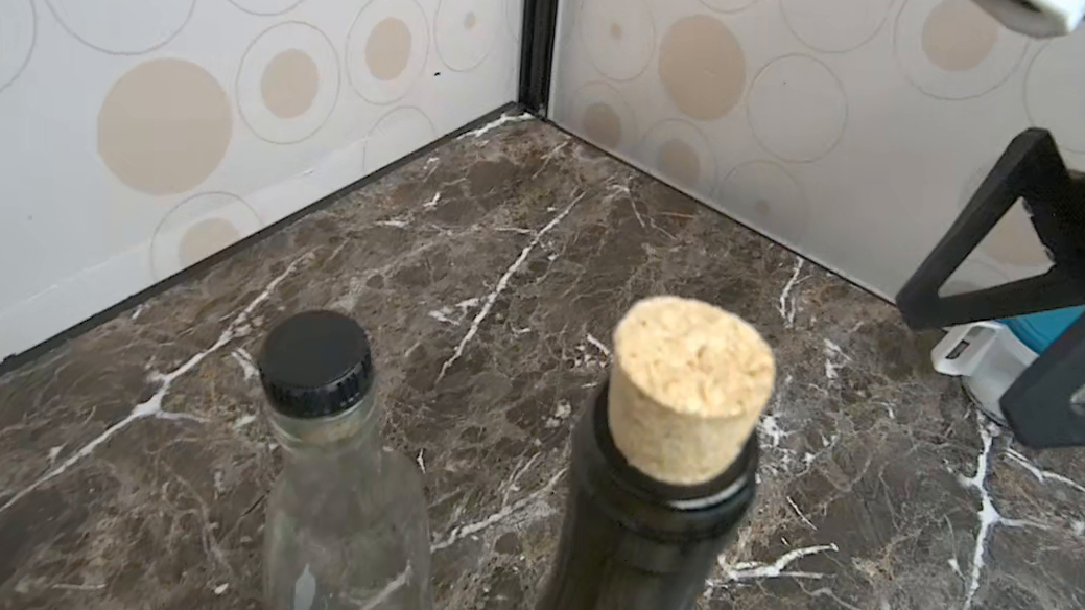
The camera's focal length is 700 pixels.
Query: Measured side to side, is the black cap at x=317, y=366 larger than 56 millimeters? Reply YES or NO.
Result: NO
Query: Which is closer: the cork at x=692, y=390, the black cap at x=317, y=366?
Result: the cork
